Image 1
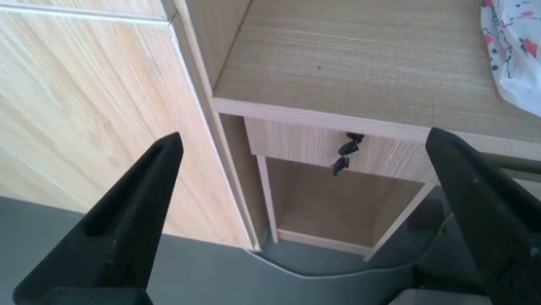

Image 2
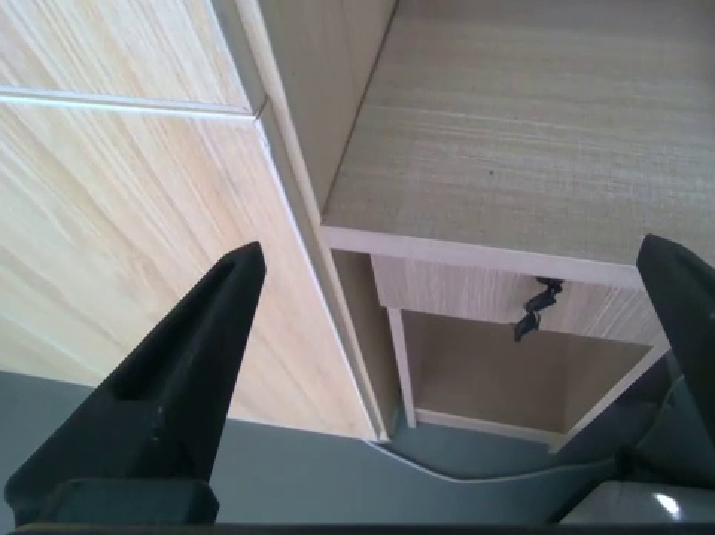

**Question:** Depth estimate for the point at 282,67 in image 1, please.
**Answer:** about 0.382 m

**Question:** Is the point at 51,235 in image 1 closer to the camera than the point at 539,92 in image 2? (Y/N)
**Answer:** N

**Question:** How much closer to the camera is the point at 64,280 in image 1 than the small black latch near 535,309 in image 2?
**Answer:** 0.285 m

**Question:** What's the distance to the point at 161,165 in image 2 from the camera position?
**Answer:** about 0.309 m

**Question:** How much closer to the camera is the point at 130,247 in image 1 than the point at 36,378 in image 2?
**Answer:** 1.043 m

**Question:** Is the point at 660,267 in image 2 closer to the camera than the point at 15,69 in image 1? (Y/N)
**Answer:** Y

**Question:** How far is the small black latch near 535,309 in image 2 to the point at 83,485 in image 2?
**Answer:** about 0.333 m

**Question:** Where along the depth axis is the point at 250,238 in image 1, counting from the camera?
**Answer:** about 0.792 m

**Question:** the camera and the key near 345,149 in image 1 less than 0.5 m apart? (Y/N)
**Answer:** Y

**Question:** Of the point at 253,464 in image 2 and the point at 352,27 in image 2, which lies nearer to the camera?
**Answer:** the point at 352,27 in image 2

